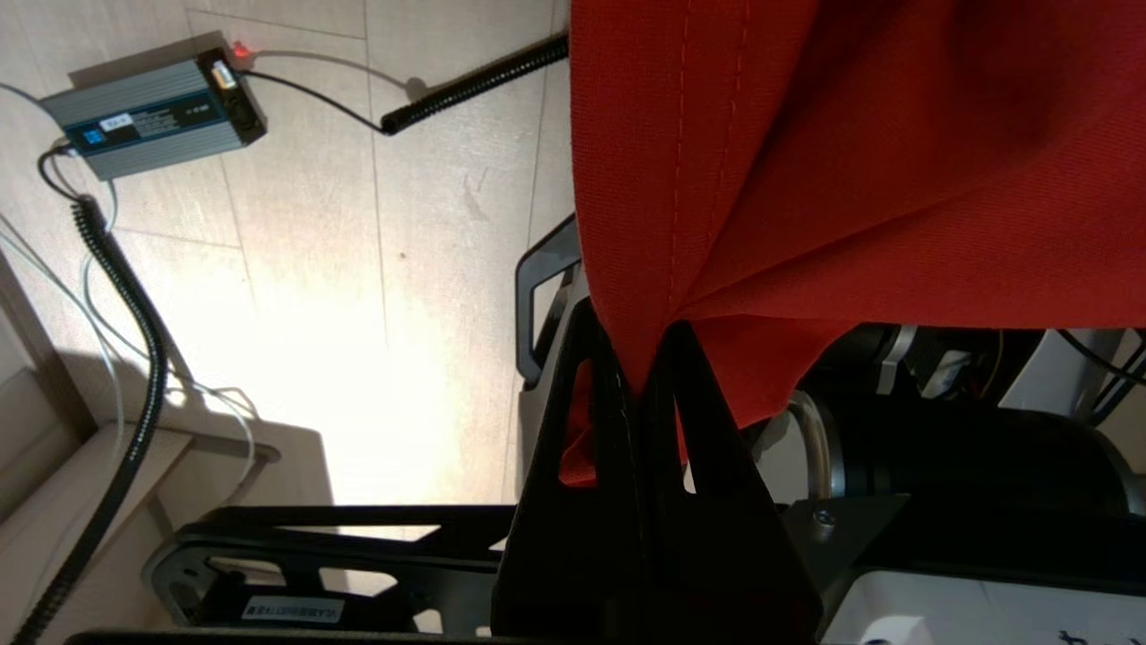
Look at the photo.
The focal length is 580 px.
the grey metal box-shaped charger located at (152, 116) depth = 29 inches
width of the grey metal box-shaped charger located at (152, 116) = 5 inches
